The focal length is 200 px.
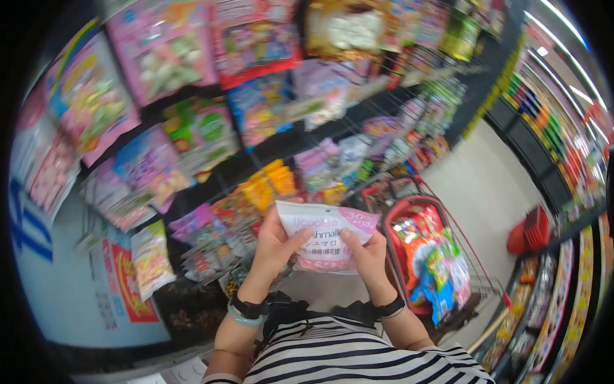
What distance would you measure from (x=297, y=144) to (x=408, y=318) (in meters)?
0.985

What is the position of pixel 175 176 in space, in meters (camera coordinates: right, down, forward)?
(-0.334, -0.040, 0.429)

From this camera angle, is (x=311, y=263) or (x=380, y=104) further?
(x=380, y=104)

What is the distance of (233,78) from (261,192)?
363mm

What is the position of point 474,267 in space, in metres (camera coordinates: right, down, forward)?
(0.720, 0.331, 0.598)

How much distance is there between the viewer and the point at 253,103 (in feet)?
1.581

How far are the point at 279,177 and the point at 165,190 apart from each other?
1.142ft

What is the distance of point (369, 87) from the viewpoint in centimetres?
41.1

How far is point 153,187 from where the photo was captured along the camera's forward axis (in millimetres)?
390

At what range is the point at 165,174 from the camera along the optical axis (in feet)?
1.322

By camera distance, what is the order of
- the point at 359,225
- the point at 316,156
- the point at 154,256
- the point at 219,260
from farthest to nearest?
1. the point at 219,260
2. the point at 316,156
3. the point at 154,256
4. the point at 359,225

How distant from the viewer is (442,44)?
53.1 cm

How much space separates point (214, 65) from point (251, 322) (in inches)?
17.88

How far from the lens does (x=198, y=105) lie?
372mm

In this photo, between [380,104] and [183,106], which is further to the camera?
[380,104]

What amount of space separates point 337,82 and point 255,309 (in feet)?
1.864

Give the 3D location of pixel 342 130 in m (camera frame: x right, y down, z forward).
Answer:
(0.182, -0.323, 1.004)

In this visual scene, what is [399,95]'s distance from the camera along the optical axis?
85.6cm

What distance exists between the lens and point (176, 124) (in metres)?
0.361

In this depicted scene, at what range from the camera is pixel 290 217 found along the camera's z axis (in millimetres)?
313

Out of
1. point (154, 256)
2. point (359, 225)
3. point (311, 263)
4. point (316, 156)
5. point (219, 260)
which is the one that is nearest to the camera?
point (359, 225)

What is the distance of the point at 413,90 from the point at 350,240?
3.688ft
